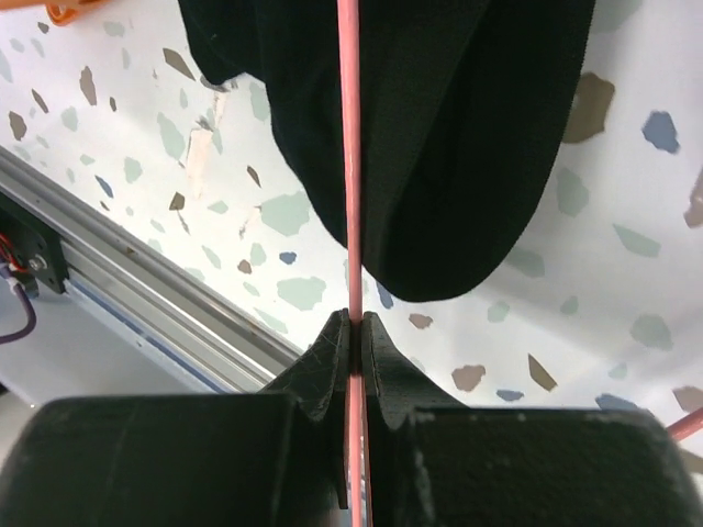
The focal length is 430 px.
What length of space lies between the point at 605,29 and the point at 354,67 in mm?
66

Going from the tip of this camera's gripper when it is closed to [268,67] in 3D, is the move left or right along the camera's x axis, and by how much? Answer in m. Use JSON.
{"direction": "left", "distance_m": 0.029}

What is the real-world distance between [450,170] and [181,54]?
12.9 centimetres

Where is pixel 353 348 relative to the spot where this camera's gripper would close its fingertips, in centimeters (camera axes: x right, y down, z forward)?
(-0.1, 0.6, -2.0)

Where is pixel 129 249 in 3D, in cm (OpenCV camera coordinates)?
(-15.9, -1.4, 29.6)

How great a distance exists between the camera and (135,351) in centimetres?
36.8

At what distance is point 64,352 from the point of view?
1.571ft

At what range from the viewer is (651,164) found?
0.118 m

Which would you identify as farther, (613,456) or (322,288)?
(322,288)

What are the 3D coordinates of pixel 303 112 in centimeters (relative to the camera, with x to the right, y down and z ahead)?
(-1.9, -5.3, 14.4)

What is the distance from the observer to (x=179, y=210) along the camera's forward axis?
238 millimetres

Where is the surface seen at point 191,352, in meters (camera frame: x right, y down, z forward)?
(-0.126, 0.062, 0.322)

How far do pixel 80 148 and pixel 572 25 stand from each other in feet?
0.876

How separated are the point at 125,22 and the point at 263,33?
0.090 metres

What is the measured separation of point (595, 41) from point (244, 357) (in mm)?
249

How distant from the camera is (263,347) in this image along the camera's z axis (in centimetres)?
28.4

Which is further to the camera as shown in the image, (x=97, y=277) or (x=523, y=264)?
(x=97, y=277)

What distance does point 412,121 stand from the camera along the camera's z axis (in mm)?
115

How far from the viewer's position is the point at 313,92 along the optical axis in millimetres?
142

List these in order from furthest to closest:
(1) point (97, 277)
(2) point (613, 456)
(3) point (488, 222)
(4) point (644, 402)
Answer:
(1) point (97, 277) → (4) point (644, 402) → (3) point (488, 222) → (2) point (613, 456)

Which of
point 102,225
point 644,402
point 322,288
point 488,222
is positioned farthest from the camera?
point 102,225

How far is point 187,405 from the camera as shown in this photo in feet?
0.110

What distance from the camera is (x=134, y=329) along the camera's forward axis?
1.123 ft

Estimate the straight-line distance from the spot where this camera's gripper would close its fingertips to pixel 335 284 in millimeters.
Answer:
59

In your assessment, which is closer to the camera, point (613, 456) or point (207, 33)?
point (613, 456)

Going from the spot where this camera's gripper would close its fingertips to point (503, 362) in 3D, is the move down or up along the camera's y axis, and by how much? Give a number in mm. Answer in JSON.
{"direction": "down", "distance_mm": 21}
